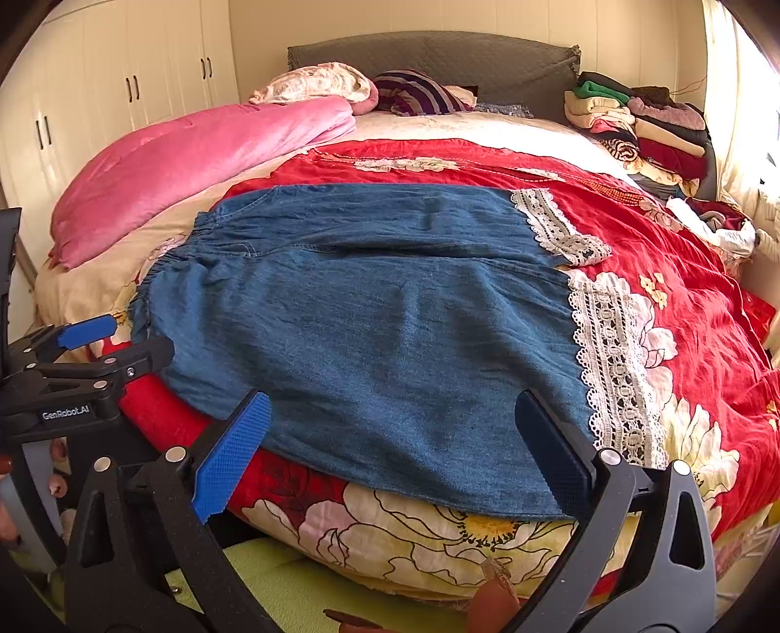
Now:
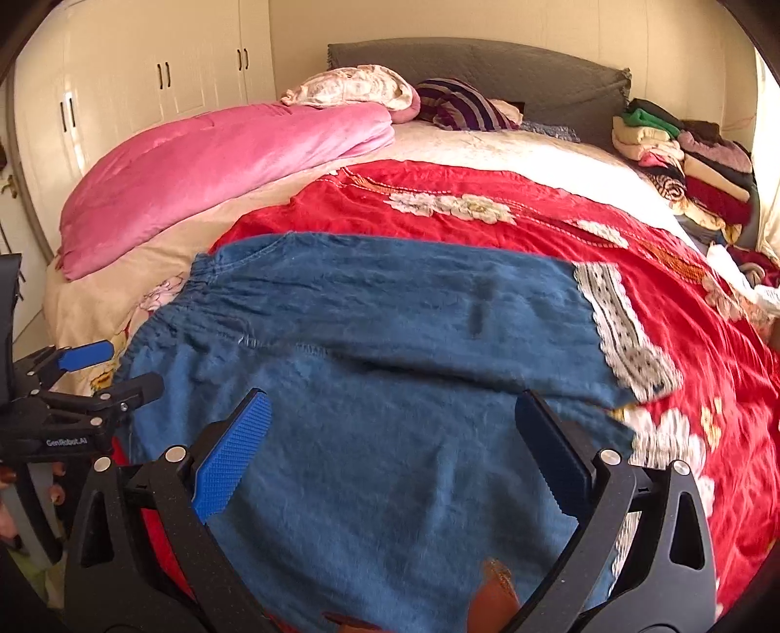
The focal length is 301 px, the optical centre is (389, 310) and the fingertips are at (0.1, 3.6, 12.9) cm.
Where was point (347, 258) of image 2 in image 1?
[323, 197]
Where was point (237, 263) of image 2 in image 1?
[234, 213]
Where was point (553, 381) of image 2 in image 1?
[490, 247]
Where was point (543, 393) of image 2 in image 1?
[481, 255]
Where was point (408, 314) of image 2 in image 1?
[374, 221]
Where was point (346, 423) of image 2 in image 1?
[331, 282]
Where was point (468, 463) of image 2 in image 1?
[427, 294]
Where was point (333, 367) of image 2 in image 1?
[319, 255]
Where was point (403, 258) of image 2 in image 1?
[368, 193]
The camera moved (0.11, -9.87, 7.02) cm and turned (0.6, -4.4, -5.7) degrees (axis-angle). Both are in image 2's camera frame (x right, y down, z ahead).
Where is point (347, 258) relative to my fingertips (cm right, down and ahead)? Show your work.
In image 1: (323, 197)
Lens distortion: too large to triangulate
Estimated depth ≈ 31.4 cm
Right of the camera = (x - centre x) · depth / focal length = (347 - 389) · 31.4 / 301 = -4.4 cm
Down from the camera = (y - centre y) · depth / focal length = (258 - 310) · 31.4 / 301 = -5.4 cm
From the fingertips = (right, down, depth) - fingertips = (-4.4, -5.4, 31.4) - (0.1, 3.6, 12.9) = (-4.5, -9.0, 18.5) cm
Between the fingers? no
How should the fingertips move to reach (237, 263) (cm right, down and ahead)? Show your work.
In image 1: (234, 213)
Lens distortion: too large to triangulate
Estimated depth ≈ 31.0 cm
Right of the camera ≈ -17.4 cm
Down from the camera ≈ -5.3 cm
From the fingertips = (right, down, depth) - fingertips = (-17.4, -5.3, 31.0) - (0.1, 3.6, 12.9) = (-17.5, -8.9, 18.1) cm
Between the fingers? no
